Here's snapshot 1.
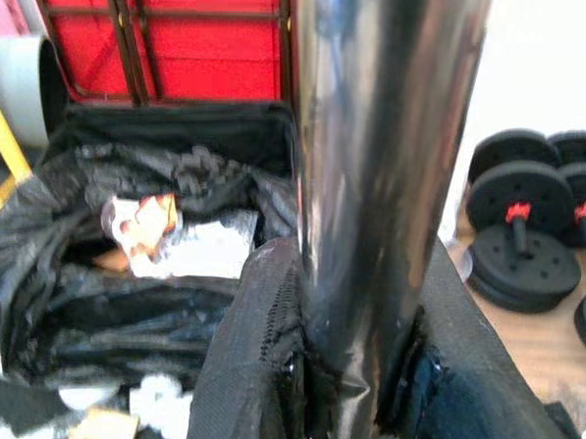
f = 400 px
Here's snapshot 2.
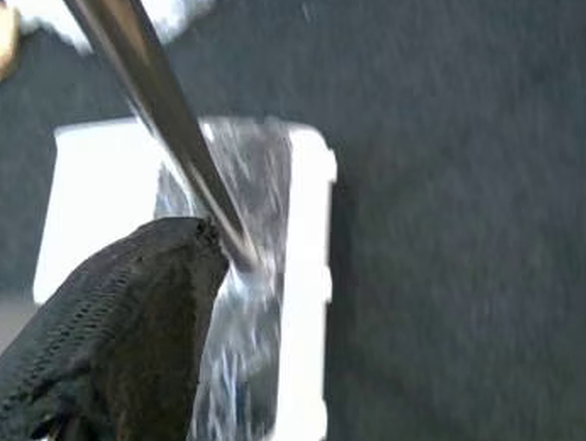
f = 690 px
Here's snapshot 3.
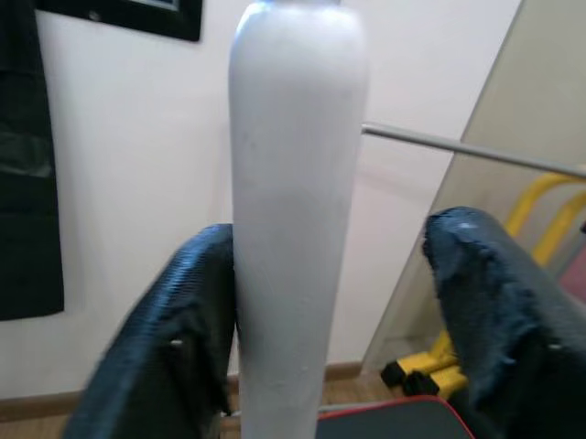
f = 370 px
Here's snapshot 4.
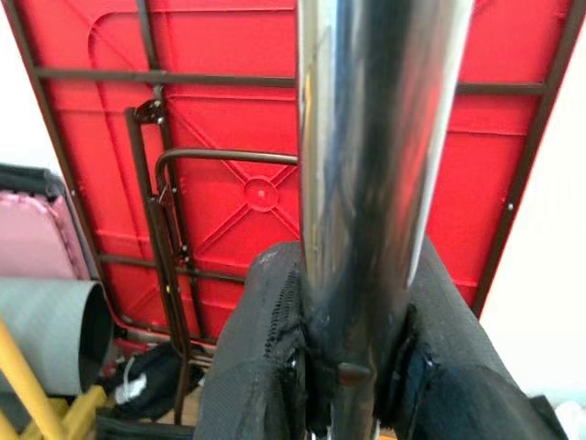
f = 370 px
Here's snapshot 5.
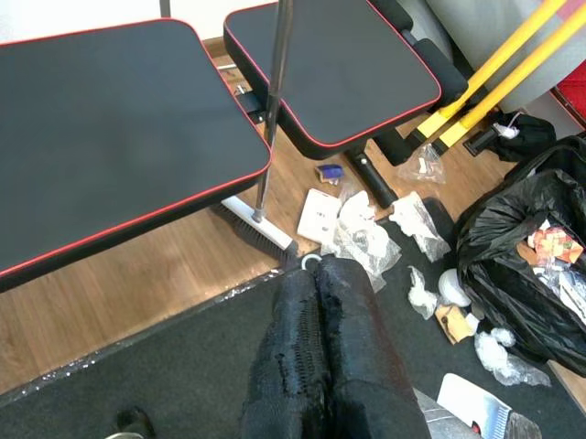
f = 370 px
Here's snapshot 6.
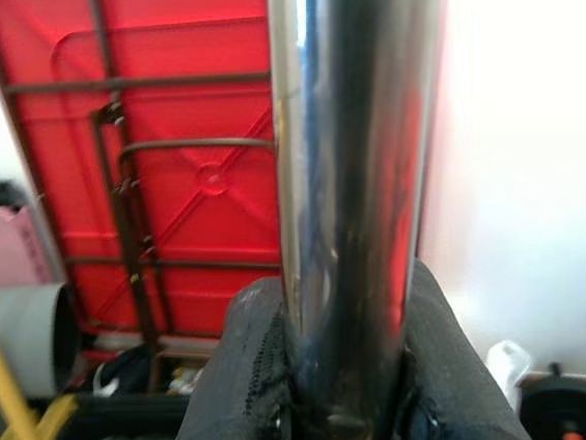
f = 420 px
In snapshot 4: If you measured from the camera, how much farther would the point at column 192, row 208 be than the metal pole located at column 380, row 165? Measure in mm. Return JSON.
{"estimate_mm": 660}
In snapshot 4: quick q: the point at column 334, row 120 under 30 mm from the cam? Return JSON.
{"estimate": false}
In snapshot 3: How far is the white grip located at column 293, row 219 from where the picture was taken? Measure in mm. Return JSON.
{"estimate_mm": 67}
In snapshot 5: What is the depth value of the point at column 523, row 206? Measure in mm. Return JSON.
{"estimate_mm": 910}
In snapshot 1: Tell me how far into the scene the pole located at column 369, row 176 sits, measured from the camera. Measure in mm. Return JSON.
{"estimate_mm": 68}
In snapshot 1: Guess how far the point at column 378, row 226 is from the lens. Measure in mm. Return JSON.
{"estimate_mm": 73}
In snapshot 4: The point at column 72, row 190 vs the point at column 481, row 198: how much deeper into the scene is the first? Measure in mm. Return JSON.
{"estimate_mm": 185}
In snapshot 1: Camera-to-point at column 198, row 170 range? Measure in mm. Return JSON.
{"estimate_mm": 731}
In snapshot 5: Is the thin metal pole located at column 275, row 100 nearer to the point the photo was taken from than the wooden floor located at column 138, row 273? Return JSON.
{"estimate": true}
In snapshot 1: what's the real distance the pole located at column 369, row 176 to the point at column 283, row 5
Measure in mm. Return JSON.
{"estimate_mm": 908}
